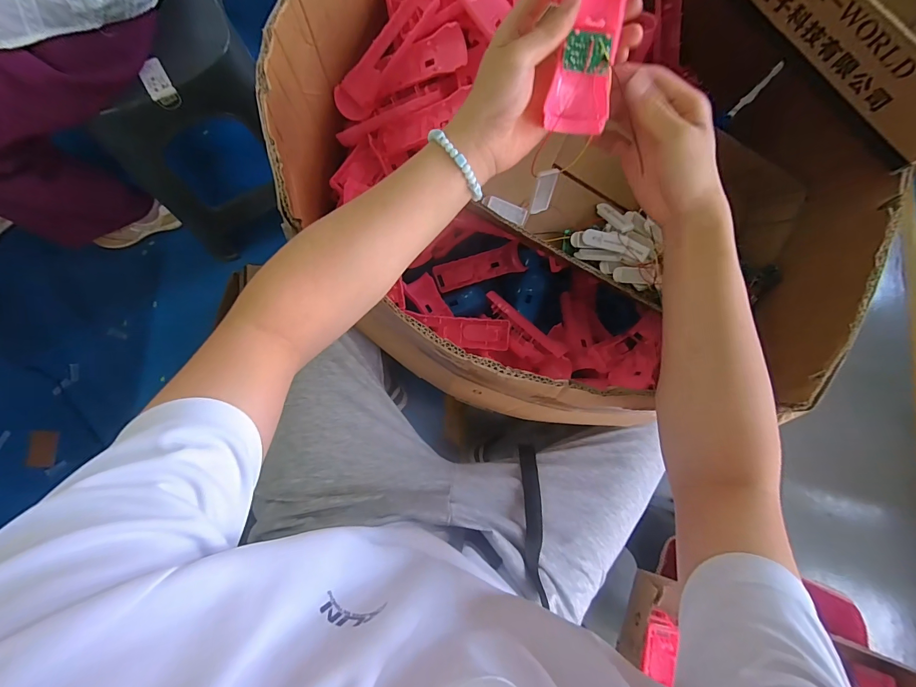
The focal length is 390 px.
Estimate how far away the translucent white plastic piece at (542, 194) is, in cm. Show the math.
Opposite edges: (551, 168), (536, 214)
Real span ~ 5.0 cm
Span in the image = sqrt((551 - 536)**2 + (214 - 168)**2) = 48 px
Depth = focal length * real span / span in the image = 390 * 5.0 / 48 = 40.6 cm
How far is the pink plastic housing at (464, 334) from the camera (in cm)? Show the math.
Opposite edges: (409, 315), (508, 321)
Real span ~ 13.6 cm
Span in the image = sqrt((508 - 409)**2 + (321 - 315)**2) = 99 px
Depth = focal length * real span / span in the image = 390 * 13.6 / 99 = 53.6 cm
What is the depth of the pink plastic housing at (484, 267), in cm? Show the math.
Opposite edges: (435, 280), (519, 255)
Real span ~ 14.0 cm
Span in the image = sqrt((519 - 435)**2 + (280 - 255)**2) = 88 px
Depth = focal length * real span / span in the image = 390 * 14.0 / 88 = 62.0 cm
